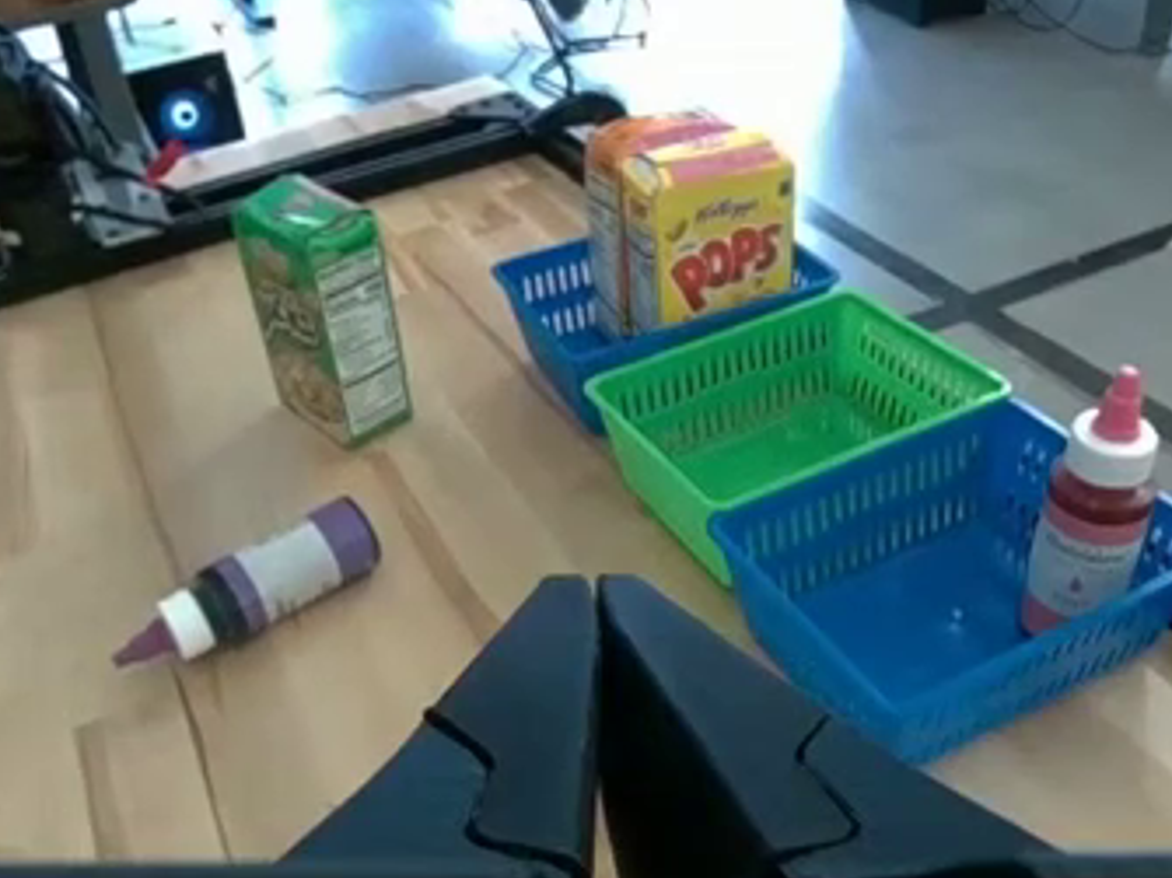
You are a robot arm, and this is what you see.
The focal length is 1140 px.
1. To retreat from the red cap seen at x=1121, y=400, should a gripper at the image's centre head left or right in the picture?
left
2. Trimming one side off the image so that the red cap seen at x=1121, y=400 stays in, which side goes, the left or right?
left
